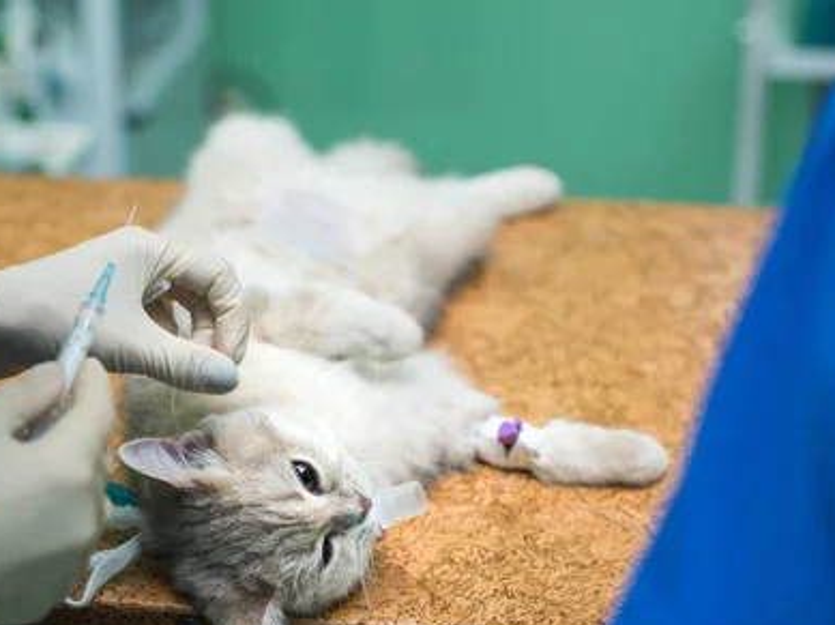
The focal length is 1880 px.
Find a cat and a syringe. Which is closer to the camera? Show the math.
Cat: at (329, 376), depth ≈ 124.9 cm
Syringe: at (78, 346), depth ≈ 97.7 cm
Compare the depths: 97.7 < 124.9
Closer: syringe
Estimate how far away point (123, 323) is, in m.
1.039
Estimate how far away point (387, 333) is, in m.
1.252
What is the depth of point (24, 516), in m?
0.882
